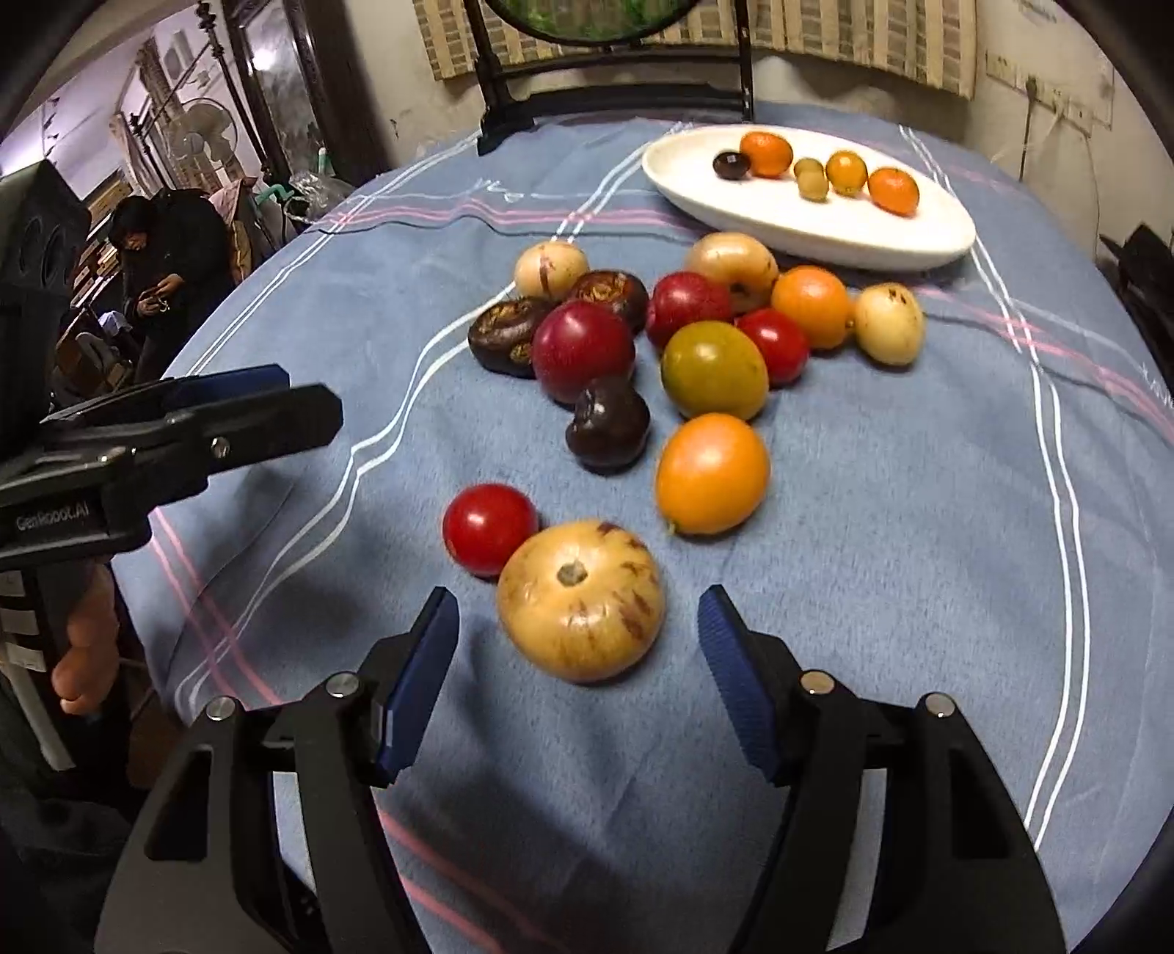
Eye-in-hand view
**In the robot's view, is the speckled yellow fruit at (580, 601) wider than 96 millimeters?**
no

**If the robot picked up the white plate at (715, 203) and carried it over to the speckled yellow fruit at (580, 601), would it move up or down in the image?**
down

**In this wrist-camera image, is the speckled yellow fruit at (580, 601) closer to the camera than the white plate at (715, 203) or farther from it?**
closer

